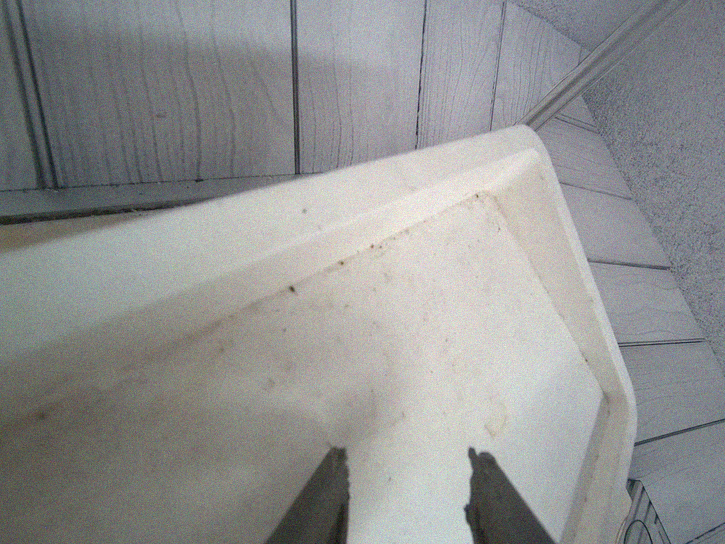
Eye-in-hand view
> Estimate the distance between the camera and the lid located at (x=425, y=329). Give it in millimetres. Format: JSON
{"result_mm": 128}
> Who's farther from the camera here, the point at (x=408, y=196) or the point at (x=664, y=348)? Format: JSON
{"result": "point at (x=664, y=348)"}
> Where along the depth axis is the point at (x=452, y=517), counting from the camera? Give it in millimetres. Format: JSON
{"result_mm": 104}
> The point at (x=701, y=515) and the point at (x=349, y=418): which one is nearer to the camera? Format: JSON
{"result": "point at (x=349, y=418)"}
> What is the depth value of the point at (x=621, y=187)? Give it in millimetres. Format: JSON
{"result_mm": 494}
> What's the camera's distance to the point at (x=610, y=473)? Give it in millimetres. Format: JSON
{"result_mm": 144}
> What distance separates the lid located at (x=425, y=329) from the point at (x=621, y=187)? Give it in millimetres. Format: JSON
{"result_mm": 589}
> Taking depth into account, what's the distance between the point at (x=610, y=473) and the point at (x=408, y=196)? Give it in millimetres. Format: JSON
{"result_mm": 175}
